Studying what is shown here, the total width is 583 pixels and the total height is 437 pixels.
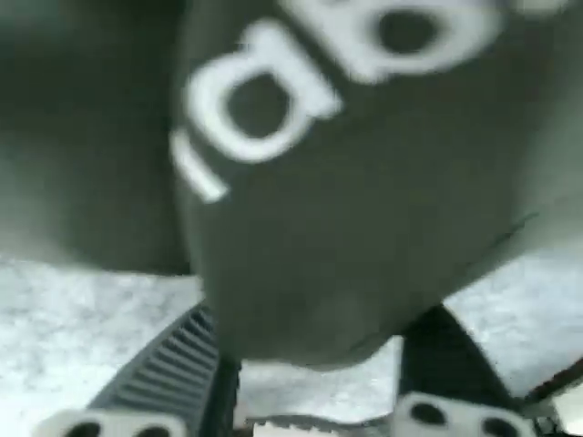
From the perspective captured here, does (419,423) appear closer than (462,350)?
Yes

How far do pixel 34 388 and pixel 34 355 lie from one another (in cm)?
3.8

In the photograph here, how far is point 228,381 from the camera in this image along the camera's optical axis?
9.4 centimetres

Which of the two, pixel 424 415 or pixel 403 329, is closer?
pixel 424 415

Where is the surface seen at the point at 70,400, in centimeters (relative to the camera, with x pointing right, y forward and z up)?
(-9.7, 18.2, -8.0)

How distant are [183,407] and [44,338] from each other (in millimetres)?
83

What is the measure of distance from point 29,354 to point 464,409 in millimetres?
144

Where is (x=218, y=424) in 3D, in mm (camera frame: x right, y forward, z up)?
(-14, 84, -42)

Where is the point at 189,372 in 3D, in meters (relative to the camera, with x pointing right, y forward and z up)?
(-0.021, 0.088, -0.032)

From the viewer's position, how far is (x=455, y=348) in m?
0.094

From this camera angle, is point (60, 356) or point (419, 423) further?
point (60, 356)

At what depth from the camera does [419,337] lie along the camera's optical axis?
9.8cm

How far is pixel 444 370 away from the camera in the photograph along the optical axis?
87mm

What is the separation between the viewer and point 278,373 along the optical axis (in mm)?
156

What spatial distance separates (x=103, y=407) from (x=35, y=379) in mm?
115

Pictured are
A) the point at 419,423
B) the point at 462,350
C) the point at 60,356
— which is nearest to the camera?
the point at 419,423

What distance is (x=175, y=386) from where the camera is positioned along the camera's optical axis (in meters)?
0.084

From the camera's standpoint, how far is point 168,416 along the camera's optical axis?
0.075 m

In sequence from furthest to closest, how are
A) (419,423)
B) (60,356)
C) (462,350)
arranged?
(60,356) > (462,350) > (419,423)

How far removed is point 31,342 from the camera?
5.47 inches

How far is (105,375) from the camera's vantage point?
6.26 inches
